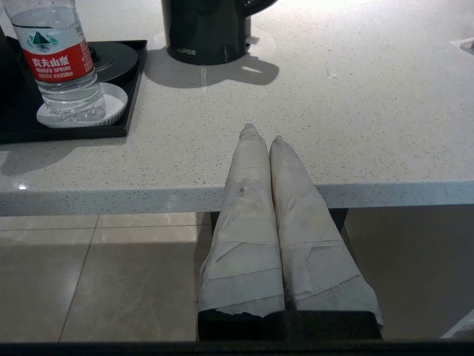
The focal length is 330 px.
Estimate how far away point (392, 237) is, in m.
0.91
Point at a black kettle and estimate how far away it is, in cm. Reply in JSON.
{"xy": [207, 10], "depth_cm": 45.8}
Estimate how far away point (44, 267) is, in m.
1.25
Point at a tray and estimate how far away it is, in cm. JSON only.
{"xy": [17, 127], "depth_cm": 38.4}
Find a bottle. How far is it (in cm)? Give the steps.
Pixel: (40, 5)
Opposite edges: (26, 60), (85, 40)
Span in pixels = √((85 - 26)² + (60 - 40)²) = 62 px
True span ≈ 6.0 cm
Depth = focal length × true span / span in pixels = 330 × 6.0 / 62 = 31.9 cm
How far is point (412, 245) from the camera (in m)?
0.81
